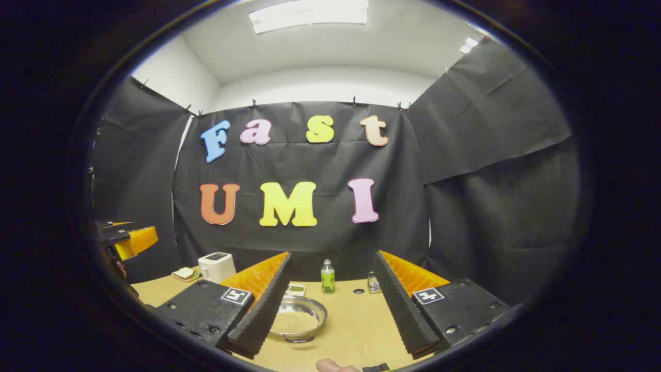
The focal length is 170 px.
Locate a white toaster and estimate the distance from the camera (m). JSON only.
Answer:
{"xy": [216, 266], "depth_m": 0.563}

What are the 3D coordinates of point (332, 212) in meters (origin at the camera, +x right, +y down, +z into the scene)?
(0.007, 0.154, 1.012)

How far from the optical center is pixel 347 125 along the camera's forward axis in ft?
3.904

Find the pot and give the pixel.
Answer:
[297,318]

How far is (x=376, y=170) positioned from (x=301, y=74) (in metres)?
1.956

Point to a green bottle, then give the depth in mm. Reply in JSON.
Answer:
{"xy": [327, 278], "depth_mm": 639}

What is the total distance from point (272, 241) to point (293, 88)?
1937mm

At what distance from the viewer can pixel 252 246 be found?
2.974ft

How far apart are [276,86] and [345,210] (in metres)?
1.945

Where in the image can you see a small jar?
(374,282)

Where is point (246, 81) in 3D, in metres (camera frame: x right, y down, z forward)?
(-1.204, -1.751, 1.634)

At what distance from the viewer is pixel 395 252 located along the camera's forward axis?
0.962 m

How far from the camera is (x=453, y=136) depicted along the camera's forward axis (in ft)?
2.320

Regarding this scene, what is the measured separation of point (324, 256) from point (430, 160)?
3.182 feet

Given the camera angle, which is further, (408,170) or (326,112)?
(326,112)

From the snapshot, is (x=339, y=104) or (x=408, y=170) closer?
(x=408, y=170)

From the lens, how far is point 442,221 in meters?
0.818

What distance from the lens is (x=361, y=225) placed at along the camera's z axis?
1.000 metres

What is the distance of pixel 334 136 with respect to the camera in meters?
1.157

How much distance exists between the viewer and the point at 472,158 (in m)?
0.583

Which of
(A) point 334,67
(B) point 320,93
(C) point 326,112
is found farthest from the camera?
(A) point 334,67
